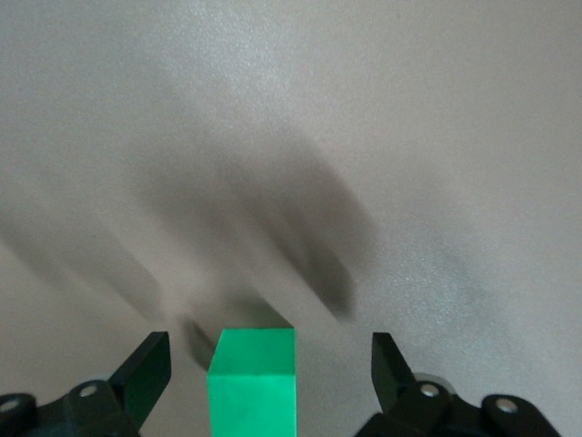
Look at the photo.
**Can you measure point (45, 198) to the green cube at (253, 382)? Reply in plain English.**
I get 112 millimetres.

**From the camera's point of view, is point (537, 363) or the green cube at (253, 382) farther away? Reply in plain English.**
Point (537, 363), I'd say.

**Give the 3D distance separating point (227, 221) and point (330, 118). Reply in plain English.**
59 millimetres

